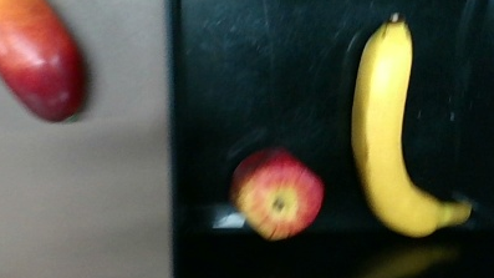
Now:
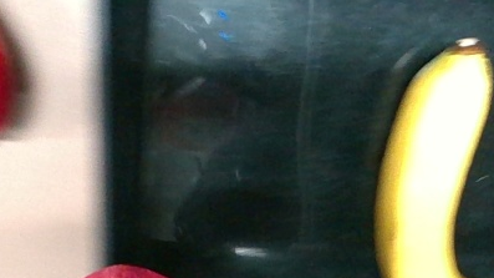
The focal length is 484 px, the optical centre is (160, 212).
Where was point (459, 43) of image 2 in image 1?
[391, 19]
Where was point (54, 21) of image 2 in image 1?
[109, 30]
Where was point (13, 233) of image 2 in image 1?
[79, 197]
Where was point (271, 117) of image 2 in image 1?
[269, 85]
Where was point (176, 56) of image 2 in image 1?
[201, 46]
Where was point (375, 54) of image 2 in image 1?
[335, 33]
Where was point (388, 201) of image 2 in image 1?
[358, 133]
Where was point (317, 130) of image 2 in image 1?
[302, 91]
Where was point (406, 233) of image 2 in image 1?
[373, 153]
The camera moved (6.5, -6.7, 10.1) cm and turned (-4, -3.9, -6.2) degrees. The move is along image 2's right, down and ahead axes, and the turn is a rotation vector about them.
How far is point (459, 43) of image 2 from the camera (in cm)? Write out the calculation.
Match in image 1: (391, 19)
Lens distortion: small
With the camera's turn undone = (391, 19) rotated by (4, 3.9, 6.2) degrees = (464, 1)
Shift in y = 1 - 43 = -42 px
Pixels from centre = 1 - 212 = -211 px
Depth = (focal length * move down - pixels from centre * move ahead) / shift = (484 * (-6.7) - (-211) * 10.1) / (-42) = (-3242.8 - (-2131.1)) / (-42) = -1111.7 / (-42) = 26.5 cm
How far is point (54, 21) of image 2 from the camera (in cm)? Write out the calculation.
Match in image 1: (109, 30)
Lens distortion: small
With the camera's turn undone = (109, 30) rotated by (4, 3.9, 6.2) degrees = (163, -12)
Shift in x = 163 - 54 = 109 px
Pixels from centre = 163 - 160 = 3 px
Depth = (focal length * move right - pixels from centre * move ahead) / shift = (484 * 6.5 - 3 * 10.1) / 109 = (3146 - 30.3) / 109 = 3115.7 / 109 = 28.6 cm
